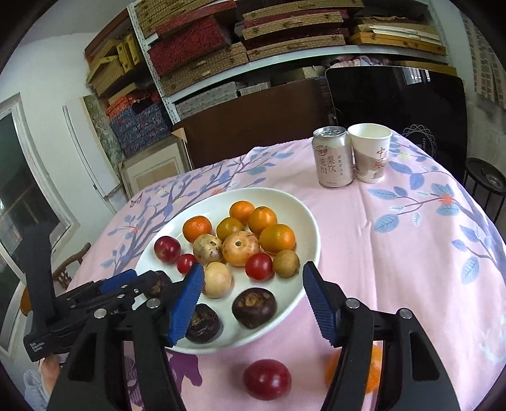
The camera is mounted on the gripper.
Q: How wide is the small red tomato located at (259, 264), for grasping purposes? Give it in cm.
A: 2.9 cm.
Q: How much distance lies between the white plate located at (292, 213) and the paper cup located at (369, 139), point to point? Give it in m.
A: 0.156 m.
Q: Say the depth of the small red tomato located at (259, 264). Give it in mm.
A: 195 mm.
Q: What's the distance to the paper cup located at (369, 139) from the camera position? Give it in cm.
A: 22.4 cm.
